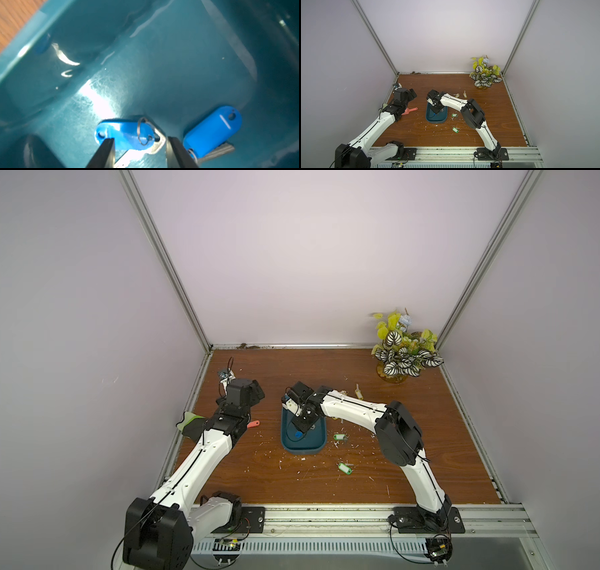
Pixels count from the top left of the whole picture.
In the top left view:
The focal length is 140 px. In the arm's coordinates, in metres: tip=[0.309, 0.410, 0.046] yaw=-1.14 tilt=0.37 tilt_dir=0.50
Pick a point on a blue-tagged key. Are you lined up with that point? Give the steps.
Blue-tagged key: at (123, 136)
Where the gripper would land: (142, 133)
Error right in the picture ~ -0.016 m
Error up in the picture ~ -0.003 m
Picture right, in the arm's axes = (cos(yaw), sin(yaw)) = (cos(-1.14), sin(-1.14)) = (0.418, -0.909)
Picture up, in the arm's axes = (-sin(yaw), cos(yaw)) = (0.909, 0.418)
Move = error right * picture right + error up * picture up = -0.016 * (0.418, -0.909) + (-0.003) * (0.909, 0.418) = (-0.009, 0.013) m
New position = tip + move = (0.309, 0.410) + (-0.009, 0.013) = (0.300, 0.423) m
Distance to move = sqrt((-0.009)**2 + 0.013**2) = 0.016 m
Lined up (within 0.02 m)? 0.016 < 0.02, so yes
